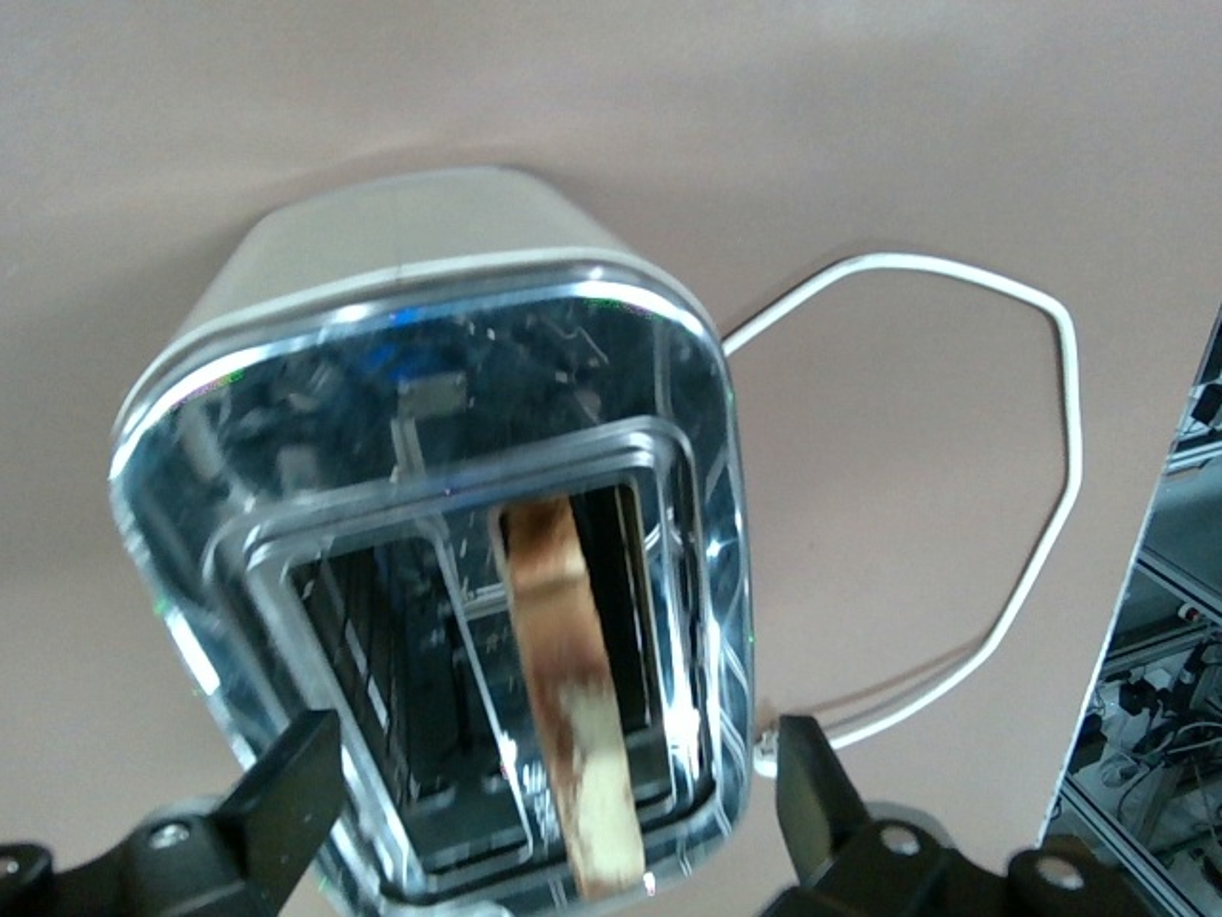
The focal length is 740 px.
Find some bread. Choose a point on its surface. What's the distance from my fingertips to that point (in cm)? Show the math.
Where the fingertips would meet: pixel (567, 731), depth ≈ 16.4 cm
Bread: pixel (564, 690), depth ≈ 19.3 cm
Forward = object depth - fingertip depth = 19.3 - 16.4 = 2.9 cm
Right of the fingertips ≈ -0.3 cm
Down from the fingertips ≈ 0.0 cm
Straight-line distance = √(forward² + right² + down²) = √(2.9² + (-0.3)² + 0.0²) = 2.9 cm
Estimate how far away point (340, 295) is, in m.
0.16
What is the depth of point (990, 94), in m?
0.36
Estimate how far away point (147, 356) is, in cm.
31.1
